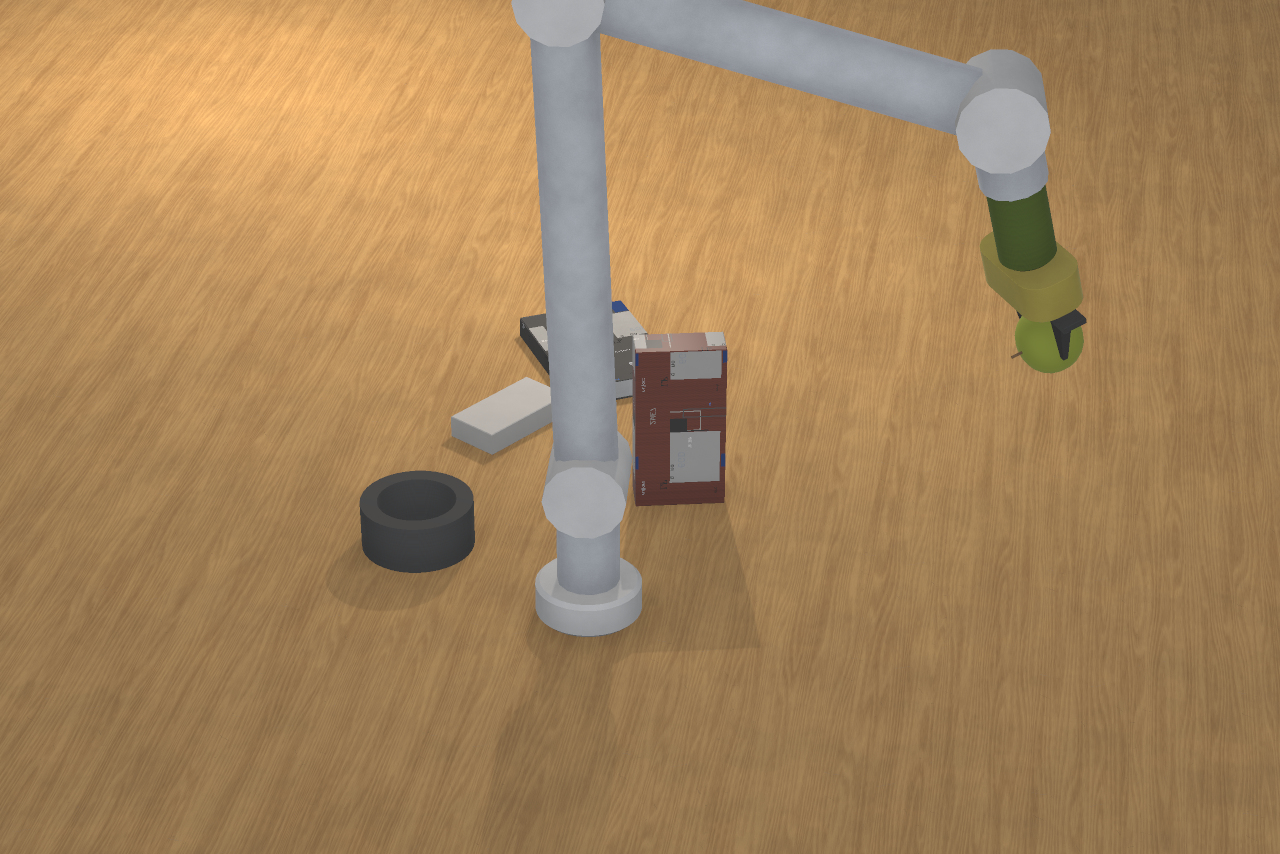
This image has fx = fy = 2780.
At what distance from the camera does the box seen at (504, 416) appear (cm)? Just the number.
284

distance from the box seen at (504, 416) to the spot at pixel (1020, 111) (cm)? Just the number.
81

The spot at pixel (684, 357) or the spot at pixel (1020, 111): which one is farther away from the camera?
spot at pixel (684, 357)

